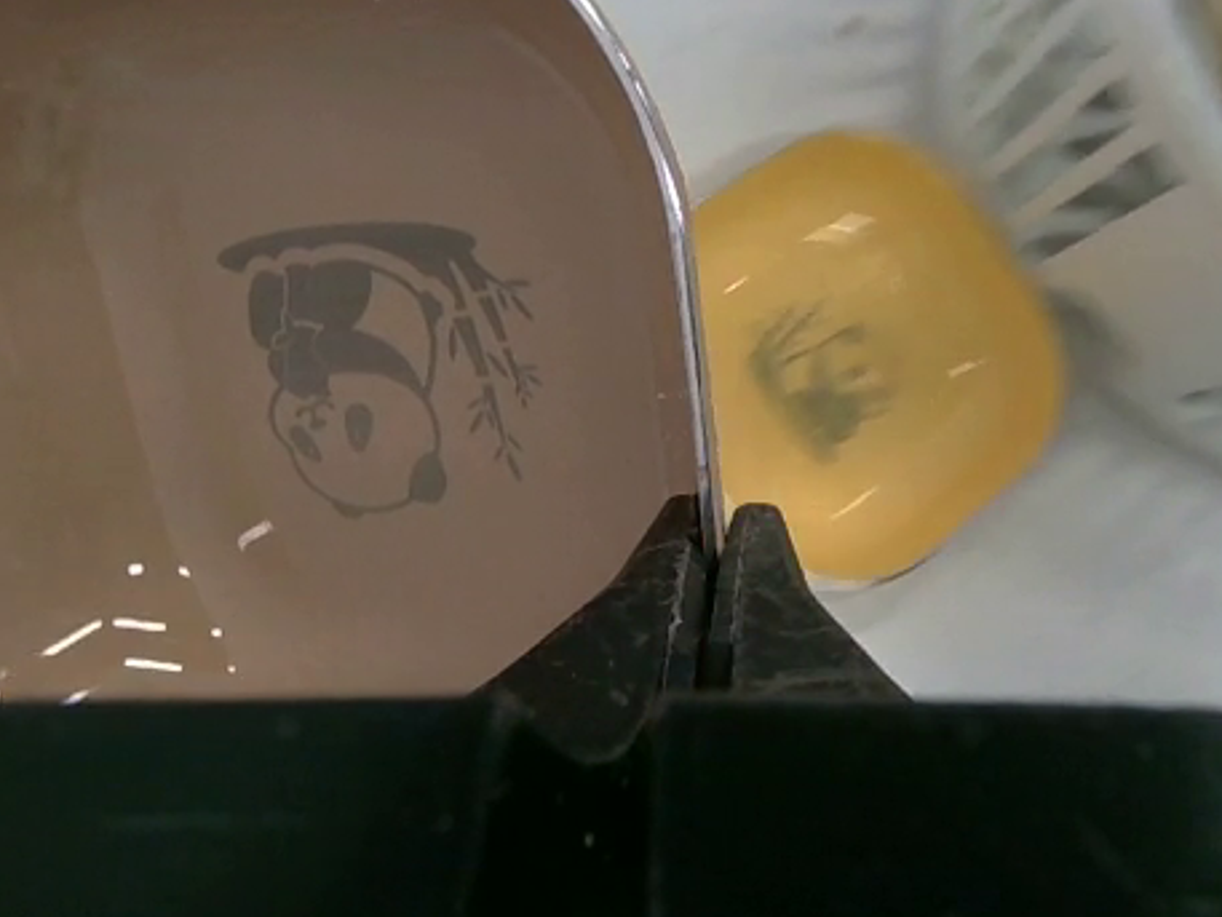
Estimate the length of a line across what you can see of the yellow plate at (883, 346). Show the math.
Actual span ≈ 14.1 cm
Opposite edges: (721, 194), (978, 508)
Apparent span = sqrt((978 - 721)^2 + (508 - 194)^2) = 406 px
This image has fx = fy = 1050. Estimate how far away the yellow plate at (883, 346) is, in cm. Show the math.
Depth = focal length * actual span / apparent span = 1050 * 14.1 / 406 = 36.5 cm
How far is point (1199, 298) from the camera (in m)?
0.318
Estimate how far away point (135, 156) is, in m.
0.197
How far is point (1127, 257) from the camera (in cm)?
33.4
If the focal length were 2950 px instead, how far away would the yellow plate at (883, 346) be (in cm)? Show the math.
Depth = focal length * actual span / apparent span = 2950 * 14.1 / 406 = 102.5 cm
